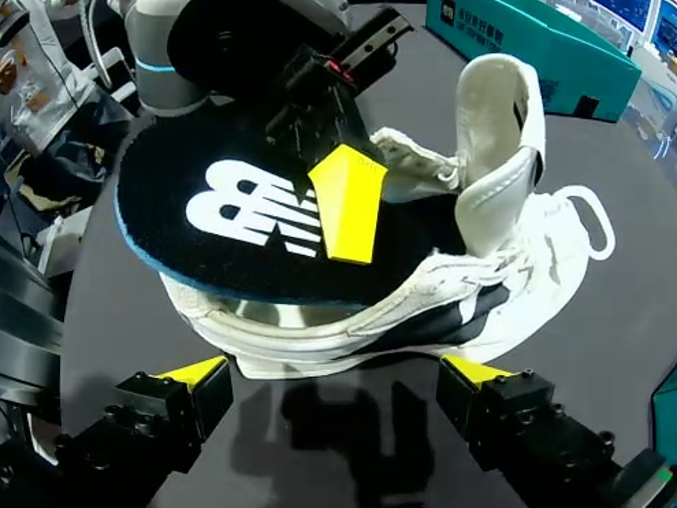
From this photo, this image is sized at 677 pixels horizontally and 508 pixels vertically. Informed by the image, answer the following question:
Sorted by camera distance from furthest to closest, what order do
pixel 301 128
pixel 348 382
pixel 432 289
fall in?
1. pixel 348 382
2. pixel 301 128
3. pixel 432 289

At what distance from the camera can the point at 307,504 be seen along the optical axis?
142 millimetres

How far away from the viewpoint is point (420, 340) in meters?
0.137

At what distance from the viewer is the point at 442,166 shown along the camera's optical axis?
13.5 cm

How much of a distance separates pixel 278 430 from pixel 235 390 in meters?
0.043

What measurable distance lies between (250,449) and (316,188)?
180mm

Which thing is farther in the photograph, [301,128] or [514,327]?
[514,327]

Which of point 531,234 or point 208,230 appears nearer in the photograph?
point 208,230

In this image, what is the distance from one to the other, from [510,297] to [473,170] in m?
0.076

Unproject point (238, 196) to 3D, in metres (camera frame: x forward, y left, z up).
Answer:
(0.082, 0.030, 0.017)

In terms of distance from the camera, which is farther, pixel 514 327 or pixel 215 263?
pixel 514 327

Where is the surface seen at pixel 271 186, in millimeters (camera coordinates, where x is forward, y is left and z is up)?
(93, 22, 22)

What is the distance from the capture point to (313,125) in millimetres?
115

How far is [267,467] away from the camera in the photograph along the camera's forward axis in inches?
6.16

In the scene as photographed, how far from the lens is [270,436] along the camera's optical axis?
0.552 feet

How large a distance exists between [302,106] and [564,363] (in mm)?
257

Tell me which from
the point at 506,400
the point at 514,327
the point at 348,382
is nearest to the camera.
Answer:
the point at 506,400

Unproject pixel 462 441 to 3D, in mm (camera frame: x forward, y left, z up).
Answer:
(155, -86, -128)

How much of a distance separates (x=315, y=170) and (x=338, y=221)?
2.4 centimetres

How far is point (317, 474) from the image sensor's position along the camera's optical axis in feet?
0.503

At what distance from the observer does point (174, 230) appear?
0.212 ft

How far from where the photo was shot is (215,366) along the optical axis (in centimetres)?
9.7

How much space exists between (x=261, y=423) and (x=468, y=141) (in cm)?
21.2
